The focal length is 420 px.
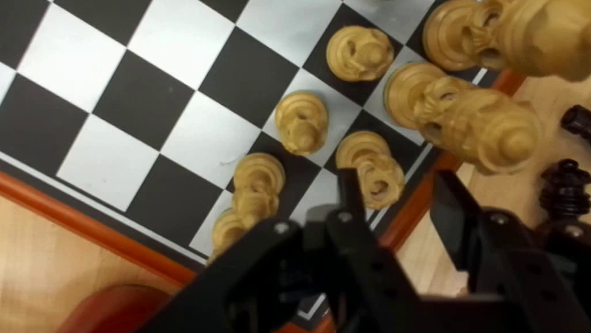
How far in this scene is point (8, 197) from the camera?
0.247 m

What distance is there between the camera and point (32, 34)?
0.725ft

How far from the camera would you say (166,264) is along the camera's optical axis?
0.840 ft

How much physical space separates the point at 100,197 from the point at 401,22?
0.627ft

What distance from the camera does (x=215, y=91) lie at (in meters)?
0.230

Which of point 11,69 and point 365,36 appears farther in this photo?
point 11,69

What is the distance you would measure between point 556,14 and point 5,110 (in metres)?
0.254

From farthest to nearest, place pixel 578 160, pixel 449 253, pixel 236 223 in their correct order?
pixel 578 160
pixel 236 223
pixel 449 253

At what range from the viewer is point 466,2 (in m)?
0.206

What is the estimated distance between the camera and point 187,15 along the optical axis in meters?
0.219

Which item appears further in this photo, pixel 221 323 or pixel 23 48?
pixel 23 48

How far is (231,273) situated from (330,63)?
0.478 feet

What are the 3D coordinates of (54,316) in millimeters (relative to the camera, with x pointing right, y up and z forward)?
(-153, -95, 283)

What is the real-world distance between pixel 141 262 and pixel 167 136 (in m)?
0.078

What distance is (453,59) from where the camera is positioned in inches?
8.36

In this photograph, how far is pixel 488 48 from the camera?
0.159 m

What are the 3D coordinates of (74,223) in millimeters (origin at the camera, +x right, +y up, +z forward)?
(-124, -32, 248)

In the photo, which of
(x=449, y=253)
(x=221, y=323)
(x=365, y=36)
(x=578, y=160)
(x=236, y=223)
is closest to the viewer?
(x=221, y=323)

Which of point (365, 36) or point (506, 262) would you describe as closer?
point (506, 262)

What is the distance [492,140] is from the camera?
5.08 inches

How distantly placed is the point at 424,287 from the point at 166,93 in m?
0.207

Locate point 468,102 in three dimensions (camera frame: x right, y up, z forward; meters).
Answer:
(0.060, 0.022, 0.143)

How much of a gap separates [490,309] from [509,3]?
0.118 meters
